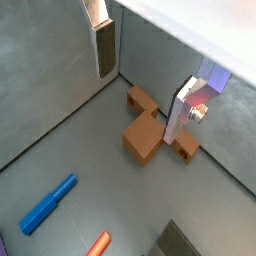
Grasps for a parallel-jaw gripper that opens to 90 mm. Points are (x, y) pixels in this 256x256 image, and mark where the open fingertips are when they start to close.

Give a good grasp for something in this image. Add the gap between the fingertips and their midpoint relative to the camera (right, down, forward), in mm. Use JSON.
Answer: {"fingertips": [[47, 193], [58, 214]], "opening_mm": 39, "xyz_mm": [-129, 99, 277]}

